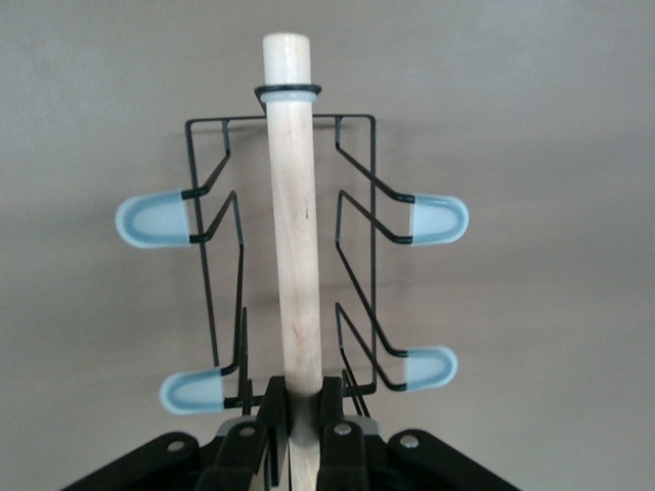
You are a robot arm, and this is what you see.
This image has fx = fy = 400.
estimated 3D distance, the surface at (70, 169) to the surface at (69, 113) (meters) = 0.043
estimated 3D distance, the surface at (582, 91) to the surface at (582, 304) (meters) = 0.199
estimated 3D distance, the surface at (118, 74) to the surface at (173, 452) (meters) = 0.285
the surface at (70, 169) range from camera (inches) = 12.2
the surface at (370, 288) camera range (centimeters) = 36.4
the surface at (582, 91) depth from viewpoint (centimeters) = 32.0
